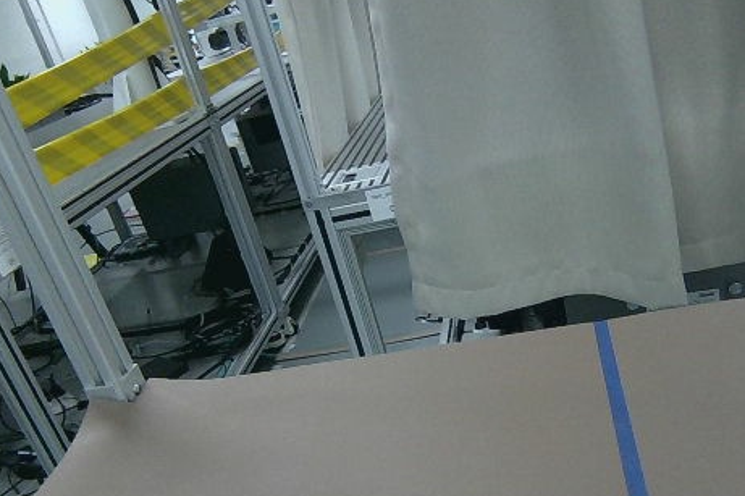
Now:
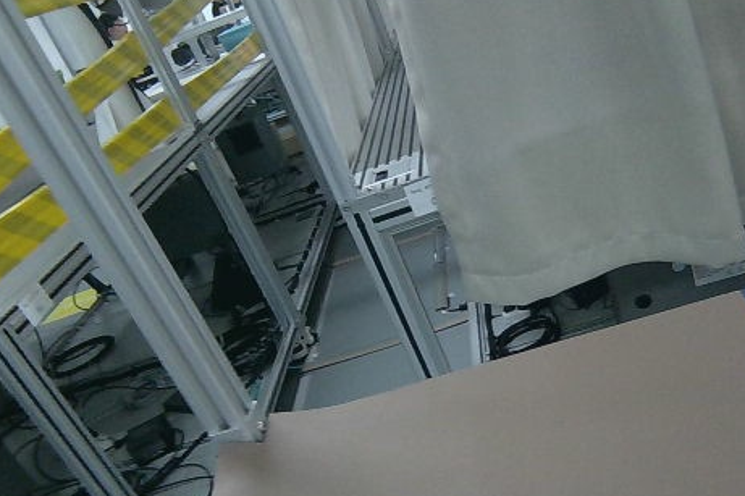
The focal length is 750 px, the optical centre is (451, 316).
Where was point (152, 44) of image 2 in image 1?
[177, 26]
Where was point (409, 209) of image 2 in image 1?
[368, 213]
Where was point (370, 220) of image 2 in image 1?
[330, 218]
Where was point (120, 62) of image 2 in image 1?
[141, 39]
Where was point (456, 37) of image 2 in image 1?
[427, 55]
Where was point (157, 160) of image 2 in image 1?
[161, 137]
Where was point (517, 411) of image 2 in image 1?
[362, 404]
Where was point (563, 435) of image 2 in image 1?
[390, 430]
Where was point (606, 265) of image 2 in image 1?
[552, 293]
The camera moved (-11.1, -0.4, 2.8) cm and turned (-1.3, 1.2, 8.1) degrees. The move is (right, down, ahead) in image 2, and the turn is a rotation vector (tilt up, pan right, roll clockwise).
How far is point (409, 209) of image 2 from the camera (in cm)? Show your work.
Match in image 1: (368, 213)
Lens distortion: small
With the camera's turn undone = (368, 213) rotated by (1.3, -1.2, -8.1) degrees = (337, 209)
Shift in x = 337 - 409 = -72 px
Pixels from centre = 337 - 451 = -114 px
Depth = (focal length * move right - pixels from centre * move ahead) / shift = (750 * (-11.1) - (-114) * 2.8) / (-72) = (-8325 - (-319.2)) / (-72) = -8005.8 / (-72) = 111.2 cm
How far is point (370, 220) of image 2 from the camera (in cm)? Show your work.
Match in image 1: (330, 218)
Lens distortion: small
With the camera's turn undone = (330, 218) rotated by (1.3, -1.2, -8.1) degrees = (300, 220)
Shift in x = 300 - 370 = -70 px
Pixels from centre = 300 - 451 = -151 px
Depth = (focal length * move right - pixels from centre * move ahead) / shift = (750 * (-11.1) - (-151) * 2.8) / (-70) = (-8325 - (-422.8)) / (-70) = -7902.2 / (-70) = 112.9 cm
